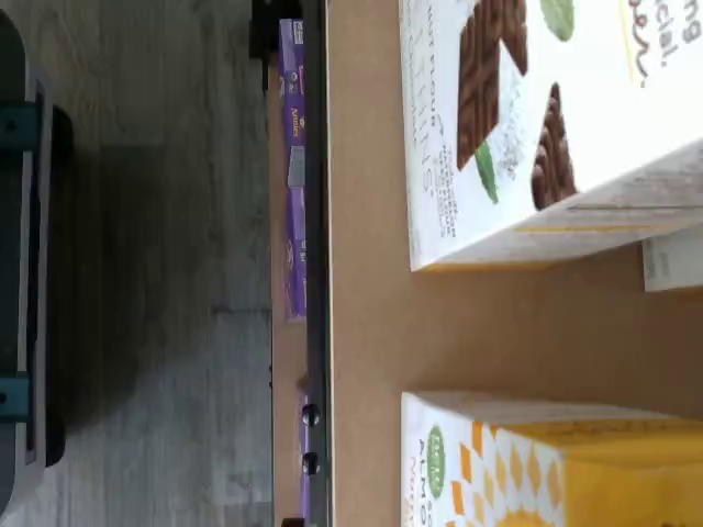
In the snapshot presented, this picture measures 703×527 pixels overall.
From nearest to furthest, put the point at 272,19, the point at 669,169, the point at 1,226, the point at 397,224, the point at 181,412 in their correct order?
the point at 669,169, the point at 397,224, the point at 1,226, the point at 272,19, the point at 181,412

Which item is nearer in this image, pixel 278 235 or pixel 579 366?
pixel 579 366

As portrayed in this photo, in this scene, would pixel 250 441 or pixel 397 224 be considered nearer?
pixel 397 224

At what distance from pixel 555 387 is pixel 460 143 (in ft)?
0.376

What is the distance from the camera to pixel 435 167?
204 mm

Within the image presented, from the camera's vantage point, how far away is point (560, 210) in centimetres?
13.4

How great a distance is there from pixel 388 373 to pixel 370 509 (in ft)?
0.157

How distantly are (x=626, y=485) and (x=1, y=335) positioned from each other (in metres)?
0.607

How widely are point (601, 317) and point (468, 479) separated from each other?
0.123 meters

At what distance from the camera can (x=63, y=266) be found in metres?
0.914

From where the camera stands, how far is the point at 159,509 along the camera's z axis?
0.900 meters

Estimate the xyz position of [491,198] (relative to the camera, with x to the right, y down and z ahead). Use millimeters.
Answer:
(31, -19, 159)

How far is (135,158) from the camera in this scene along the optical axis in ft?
3.108

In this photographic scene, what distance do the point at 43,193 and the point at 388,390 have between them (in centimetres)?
55.1

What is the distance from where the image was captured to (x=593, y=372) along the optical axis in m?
0.252

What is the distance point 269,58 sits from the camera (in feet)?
3.114

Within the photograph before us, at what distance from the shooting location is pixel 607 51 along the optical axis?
0.106 m

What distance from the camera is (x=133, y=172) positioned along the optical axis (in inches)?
37.18

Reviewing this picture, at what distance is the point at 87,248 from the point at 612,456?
0.916 m

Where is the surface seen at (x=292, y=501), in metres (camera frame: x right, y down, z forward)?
(-0.088, 0.292, 0.862)

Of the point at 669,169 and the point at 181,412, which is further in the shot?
the point at 181,412

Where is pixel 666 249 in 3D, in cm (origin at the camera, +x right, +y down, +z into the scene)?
(11.2, -1.0, 24.6)

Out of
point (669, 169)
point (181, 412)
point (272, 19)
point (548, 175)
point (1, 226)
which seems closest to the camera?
point (669, 169)
